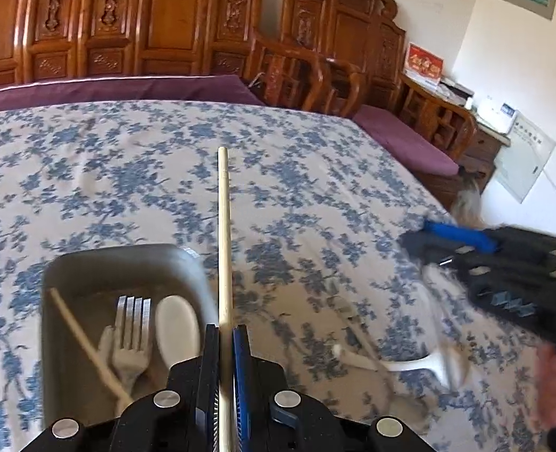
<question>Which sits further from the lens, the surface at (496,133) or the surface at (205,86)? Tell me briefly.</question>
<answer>The surface at (496,133) is further away.</answer>
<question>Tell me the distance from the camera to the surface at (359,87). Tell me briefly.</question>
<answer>About 87.4 centimeters.</answer>
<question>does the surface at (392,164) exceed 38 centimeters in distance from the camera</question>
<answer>Yep.</answer>
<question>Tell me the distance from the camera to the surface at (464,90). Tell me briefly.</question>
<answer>Roughly 163.3 centimeters.</answer>
